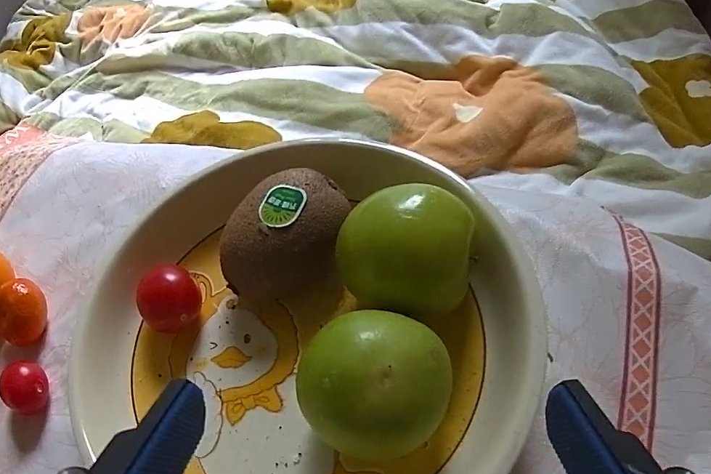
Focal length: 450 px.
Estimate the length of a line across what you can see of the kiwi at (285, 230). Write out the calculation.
Real span ≈ 5.8 cm
Endpoints: (274, 300), (296, 168)
Span in the image = sqrt((296 - 274)^2 + (300 - 168)^2) = 134 px
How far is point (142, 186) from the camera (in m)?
0.265
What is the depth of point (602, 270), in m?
0.189
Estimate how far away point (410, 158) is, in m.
0.199
